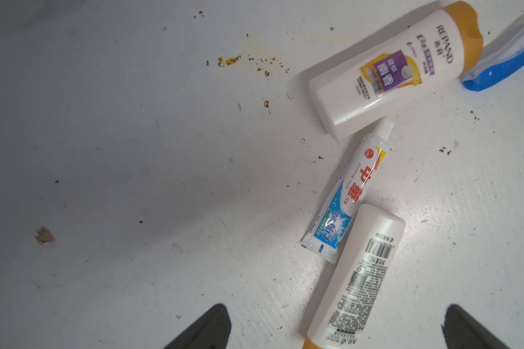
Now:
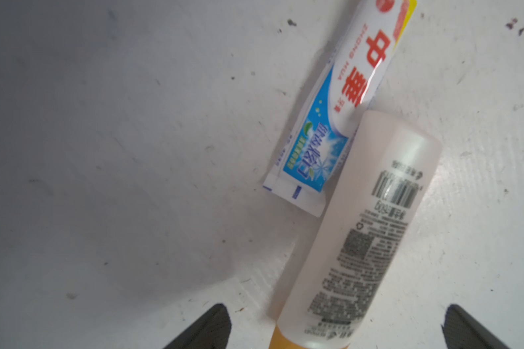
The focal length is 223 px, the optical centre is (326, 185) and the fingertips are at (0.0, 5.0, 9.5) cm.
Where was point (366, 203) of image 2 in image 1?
[362, 256]
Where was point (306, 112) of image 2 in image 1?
[328, 204]
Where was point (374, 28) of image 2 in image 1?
[364, 165]
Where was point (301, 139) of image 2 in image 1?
[324, 218]
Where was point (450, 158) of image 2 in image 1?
[415, 224]
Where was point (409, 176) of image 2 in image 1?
[385, 241]
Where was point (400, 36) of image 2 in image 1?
[378, 168]
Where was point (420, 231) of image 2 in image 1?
[399, 271]
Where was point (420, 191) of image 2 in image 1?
[393, 248]
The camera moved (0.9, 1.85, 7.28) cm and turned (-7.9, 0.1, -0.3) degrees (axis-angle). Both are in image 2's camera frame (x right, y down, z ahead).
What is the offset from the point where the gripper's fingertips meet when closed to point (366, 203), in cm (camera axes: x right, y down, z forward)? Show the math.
In image 1: (362, 256)
Lens distortion: small, but non-square pixels can throw off triangulation
Depth ≈ 9.1 cm
Right of the camera = (x − centre x) × depth / focal length = (366 − 326) × 9.1 / 223 = 1.6 cm
Down from the camera = (y − centre y) × depth / focal length = (203 − 185) × 9.1 / 223 = 0.7 cm
Offset = (right, down, depth) − fingertips = (1.6, 0.7, 9.1) − (0.0, 5.0, 9.5) = (1.6, -4.3, -0.4) cm
Between the fingers? no
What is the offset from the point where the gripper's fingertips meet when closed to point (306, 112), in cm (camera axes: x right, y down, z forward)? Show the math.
In image 1: (328, 204)
Lens distortion: small, but non-square pixels can throw off triangulation
Depth ≈ 9.1 cm
Right of the camera ≈ -0.8 cm
Down from the camera ≈ -2.8 cm
Offset = (right, down, depth) − fingertips = (-0.8, -2.8, 9.1) − (0.0, 5.0, 9.5) = (-0.8, -7.8, -0.4) cm
Between the fingers? no
